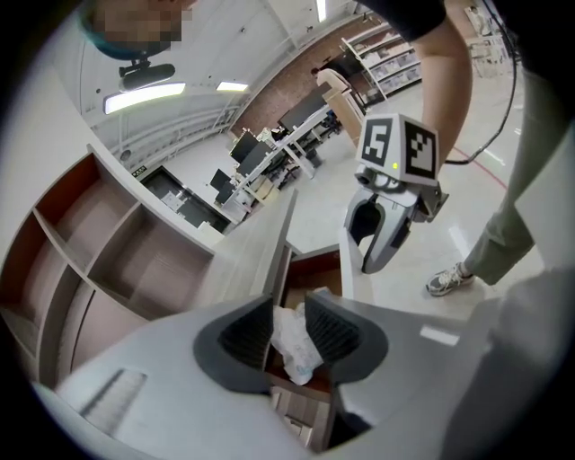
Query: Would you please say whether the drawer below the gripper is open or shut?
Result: The drawer is open.
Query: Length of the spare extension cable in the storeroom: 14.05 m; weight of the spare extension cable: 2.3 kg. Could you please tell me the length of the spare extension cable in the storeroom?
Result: The spare extension cable is 14.05 m long.
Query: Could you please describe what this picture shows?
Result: A wide-angle view in a bright office or lab shows a gripper over an open drawer holding something whitish, with a second gripper carrying black-and-white markers, an empty shelf unit, people, and desks with monitors in the background.
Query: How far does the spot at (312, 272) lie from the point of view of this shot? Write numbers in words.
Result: twenty-six centimetres
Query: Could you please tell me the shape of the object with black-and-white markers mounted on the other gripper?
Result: Roughly a cube
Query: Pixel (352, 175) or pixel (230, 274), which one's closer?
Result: pixel (230, 274)
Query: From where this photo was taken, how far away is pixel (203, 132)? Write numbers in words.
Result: two hundred ninety-nine centimetres
